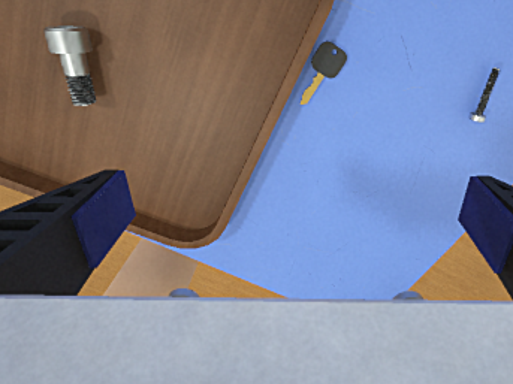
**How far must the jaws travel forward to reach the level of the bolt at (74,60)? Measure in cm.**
14 cm forward.

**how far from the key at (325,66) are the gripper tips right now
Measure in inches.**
About 6 in straight-line.

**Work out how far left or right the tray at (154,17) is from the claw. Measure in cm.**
10 cm left or so.

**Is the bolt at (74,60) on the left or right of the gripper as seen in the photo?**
Left!

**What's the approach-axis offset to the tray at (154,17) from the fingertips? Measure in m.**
About 0.15 m, forward only.

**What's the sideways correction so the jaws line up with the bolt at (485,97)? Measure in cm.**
Probably 14 cm right.

